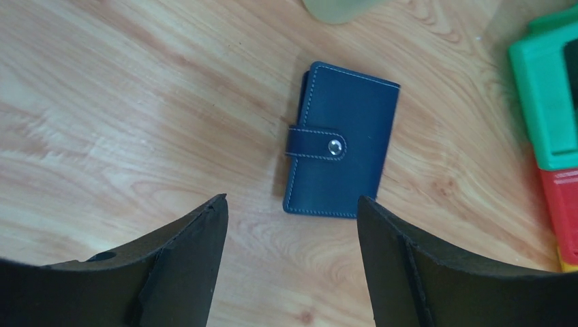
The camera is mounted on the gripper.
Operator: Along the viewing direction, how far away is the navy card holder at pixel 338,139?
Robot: The depth is 7.9 in.
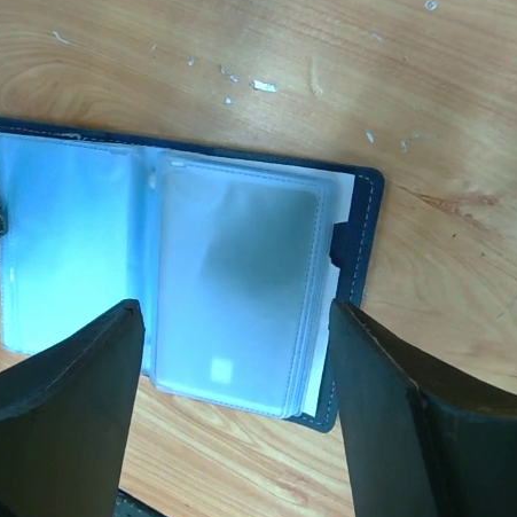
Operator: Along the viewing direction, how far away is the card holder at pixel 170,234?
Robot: The depth is 7.0 in.
